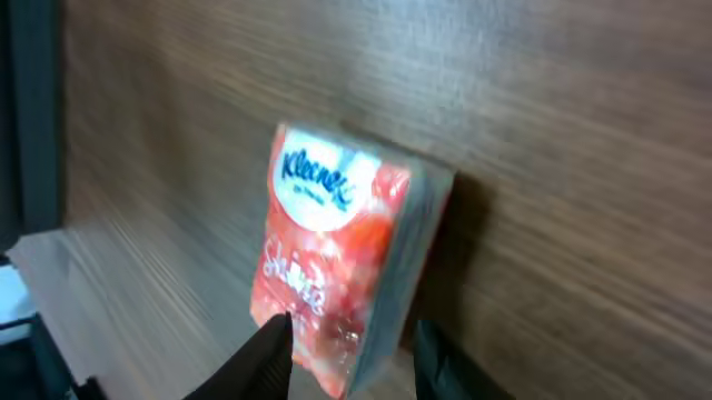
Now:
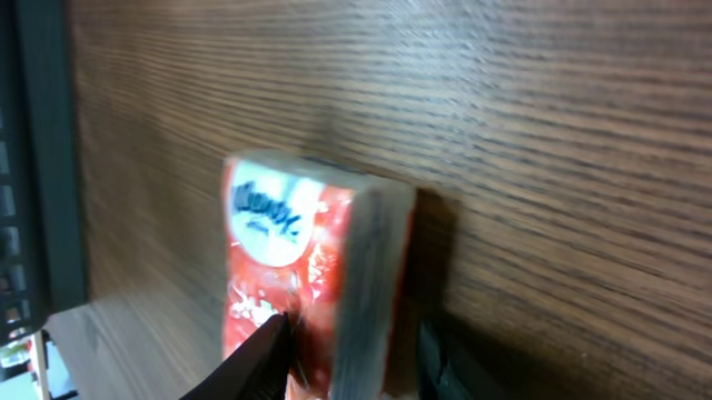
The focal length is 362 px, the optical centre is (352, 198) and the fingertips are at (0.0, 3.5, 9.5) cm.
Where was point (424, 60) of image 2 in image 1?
[440, 39]
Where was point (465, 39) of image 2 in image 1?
[478, 27]
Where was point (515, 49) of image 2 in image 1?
[518, 43]
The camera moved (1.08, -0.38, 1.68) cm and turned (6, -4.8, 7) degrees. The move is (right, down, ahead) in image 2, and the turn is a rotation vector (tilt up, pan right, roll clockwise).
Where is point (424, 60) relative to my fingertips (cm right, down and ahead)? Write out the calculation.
Match in image 1: (440, 39)
Lens distortion: small
Without the rotation = (440, 39) rotated by (-6, 4.8, -7) degrees = (451, 68)
Parallax in x = 451 - 424 = 27 px
Pixels from centre = 451 - 352 = 99 px
Depth = (focal length × move right - pixels from centre × move ahead) / parallax = (362 × 1.08 - 99 × 1.68) / 27 = (390.96 - 166.32) / 27 = 224.64 / 27 = 8.3 cm
Right of the camera = (x - centre x) × depth / focal length = (424 - 352) × 8.3 / 362 = 1.7 cm
Down from the camera = (y - centre y) × depth / focal length = (60 - 198) × 8.3 / 362 = -3.2 cm
From the fingertips = (right, down, depth) - fingertips = (1.7, -3.2, 8.3) - (0.0, 3.5, 9.5) = (1.7, -6.7, -1.2) cm
If I closed now, would that point be between the fingertips? no
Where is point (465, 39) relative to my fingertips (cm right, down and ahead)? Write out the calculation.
Match in image 1: (478, 27)
Lens distortion: small
Without the rotation = (478, 27) rotated by (-6, 4.8, -7) degrees = (487, 52)
Parallax in x = 487 - 465 = 22 px
Pixels from centre = 487 - 352 = 135 px
Depth = (focal length × move right - pixels from centre × move ahead) / parallax = (362 × 1.08 - 135 × 1.68) / 22 = (390.96 - 226.8) / 22 = 164.16 / 22 = 7.5 cm
Right of the camera = (x - centre x) × depth / focal length = (465 - 352) × 7.5 / 362 = 2.3 cm
Down from the camera = (y - centre y) × depth / focal length = (39 - 198) × 7.5 / 362 = -3.3 cm
From the fingertips = (right, down, depth) - fingertips = (2.3, -3.3, 7.5) - (0.0, 3.5, 9.5) = (2.3, -6.8, -2.0) cm
If I closed now, would that point be between the fingertips? no
